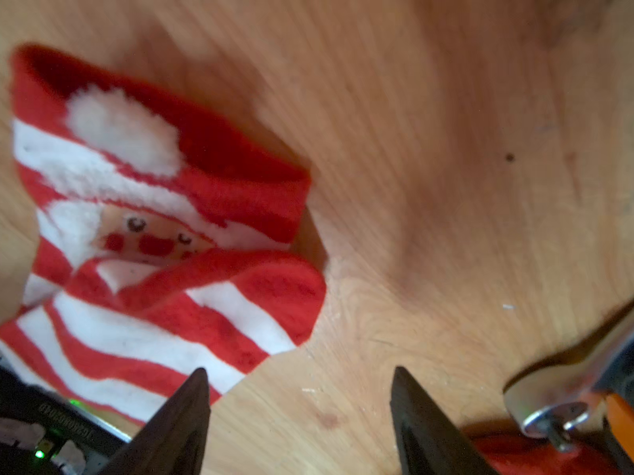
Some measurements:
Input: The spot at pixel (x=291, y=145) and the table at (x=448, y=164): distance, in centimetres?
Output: 5.0
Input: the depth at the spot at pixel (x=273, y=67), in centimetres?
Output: 7.2
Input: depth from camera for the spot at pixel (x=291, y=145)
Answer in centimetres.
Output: 8.2
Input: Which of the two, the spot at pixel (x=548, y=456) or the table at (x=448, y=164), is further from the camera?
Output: spot at pixel (x=548, y=456)
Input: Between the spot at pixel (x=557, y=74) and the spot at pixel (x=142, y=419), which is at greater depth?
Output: spot at pixel (x=142, y=419)
